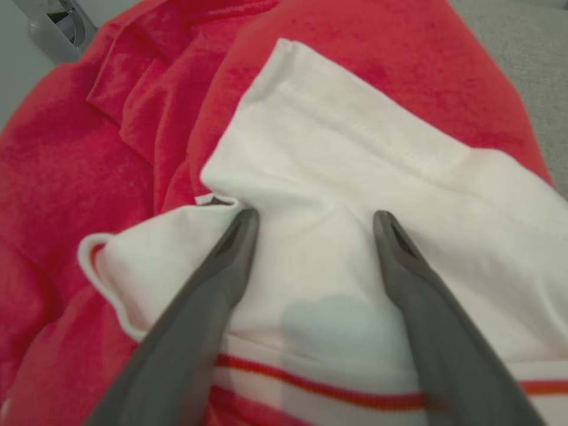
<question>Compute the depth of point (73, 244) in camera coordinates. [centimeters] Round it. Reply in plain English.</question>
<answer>That's 11 centimetres.</answer>
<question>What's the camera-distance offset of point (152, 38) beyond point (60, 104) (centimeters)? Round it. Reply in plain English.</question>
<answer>It's 2 centimetres deeper.</answer>
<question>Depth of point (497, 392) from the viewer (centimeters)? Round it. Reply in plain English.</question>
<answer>Looks like 5 centimetres.</answer>
